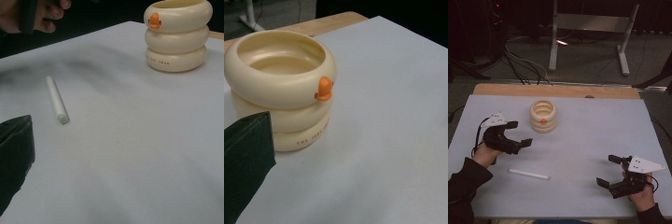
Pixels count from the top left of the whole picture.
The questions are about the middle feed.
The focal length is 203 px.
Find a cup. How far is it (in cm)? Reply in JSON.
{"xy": [280, 89], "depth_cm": 16.2}
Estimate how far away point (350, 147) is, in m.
0.250
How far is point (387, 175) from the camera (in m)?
0.234
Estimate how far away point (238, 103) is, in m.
0.188
